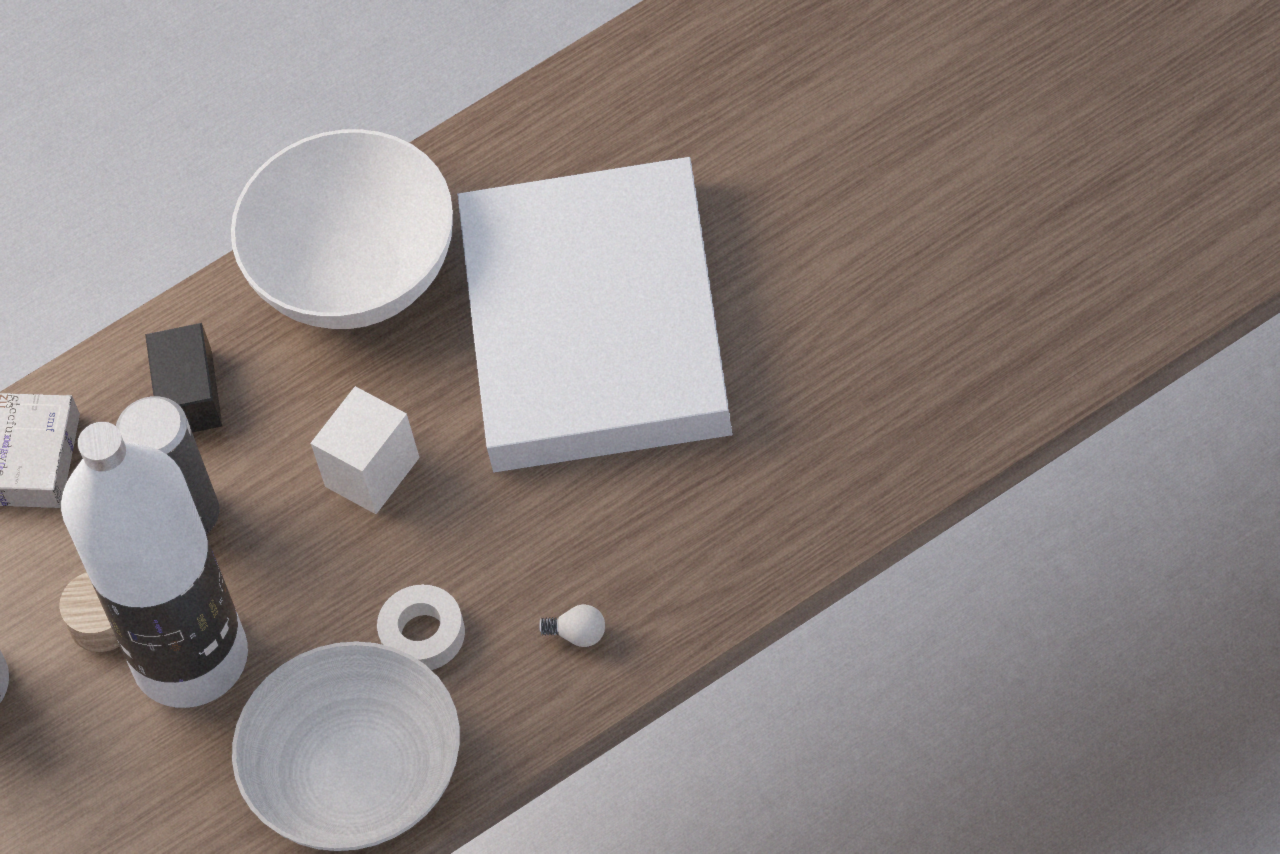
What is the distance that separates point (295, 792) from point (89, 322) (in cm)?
112.1

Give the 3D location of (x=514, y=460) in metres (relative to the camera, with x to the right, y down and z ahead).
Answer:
(-0.094, 0.025, 3.208)

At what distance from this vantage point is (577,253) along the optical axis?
3.269m

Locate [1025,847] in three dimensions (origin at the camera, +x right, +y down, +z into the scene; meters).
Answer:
(0.336, 0.366, 3.728)

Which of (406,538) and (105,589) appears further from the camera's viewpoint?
(406,538)

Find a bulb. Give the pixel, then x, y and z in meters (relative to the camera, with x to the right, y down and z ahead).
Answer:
[576,625], at (-0.046, 0.144, 3.113)

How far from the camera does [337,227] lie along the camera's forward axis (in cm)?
334.4

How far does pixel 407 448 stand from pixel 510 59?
3.559 ft

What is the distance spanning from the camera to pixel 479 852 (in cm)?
378.1

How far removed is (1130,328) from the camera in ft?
10.585

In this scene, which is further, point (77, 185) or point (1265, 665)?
point (77, 185)

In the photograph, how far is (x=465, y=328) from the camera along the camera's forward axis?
10.793 ft

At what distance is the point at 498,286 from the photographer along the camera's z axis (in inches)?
128.39

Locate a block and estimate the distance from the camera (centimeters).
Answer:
(365, 450), 316.7 centimeters

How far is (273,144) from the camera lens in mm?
4201

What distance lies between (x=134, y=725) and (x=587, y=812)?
0.735 m

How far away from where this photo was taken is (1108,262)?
3.258 metres

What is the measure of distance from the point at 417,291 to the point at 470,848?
2.363 feet

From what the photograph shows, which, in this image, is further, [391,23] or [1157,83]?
[391,23]
